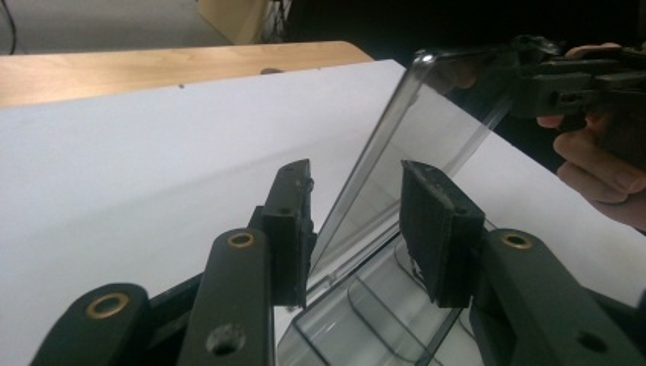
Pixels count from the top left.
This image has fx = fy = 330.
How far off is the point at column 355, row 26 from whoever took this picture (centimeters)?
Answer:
About 108.0 cm.
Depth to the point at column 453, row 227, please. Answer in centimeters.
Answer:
About 7.5 cm.
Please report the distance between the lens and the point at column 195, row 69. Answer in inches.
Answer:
About 15.2 in.
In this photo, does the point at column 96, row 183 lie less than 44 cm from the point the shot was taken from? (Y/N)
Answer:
Y.
